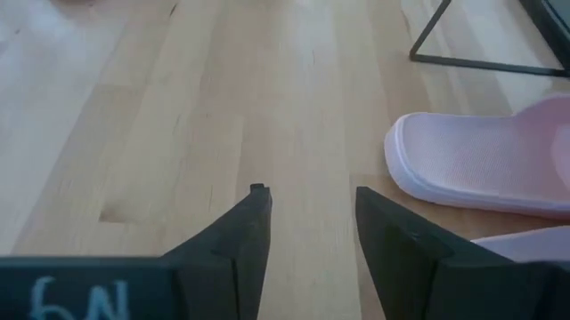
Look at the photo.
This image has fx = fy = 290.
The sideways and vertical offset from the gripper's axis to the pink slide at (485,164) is 6.4 in right and 1.4 in down.
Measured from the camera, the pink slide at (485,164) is 9.8 in away.
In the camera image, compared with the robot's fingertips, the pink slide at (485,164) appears higher.
